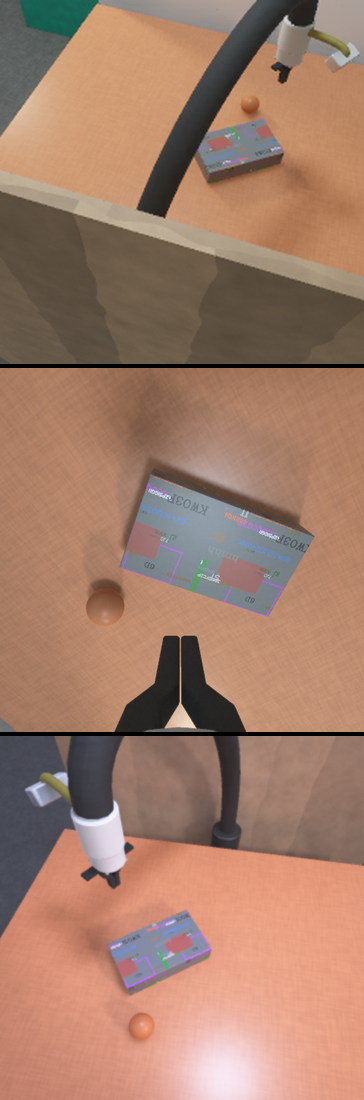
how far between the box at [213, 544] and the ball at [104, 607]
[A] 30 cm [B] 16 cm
B
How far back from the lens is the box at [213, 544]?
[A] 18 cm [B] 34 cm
B
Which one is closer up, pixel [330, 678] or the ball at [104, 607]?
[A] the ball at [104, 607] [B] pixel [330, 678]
A
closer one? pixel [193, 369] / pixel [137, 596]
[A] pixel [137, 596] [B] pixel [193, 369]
B
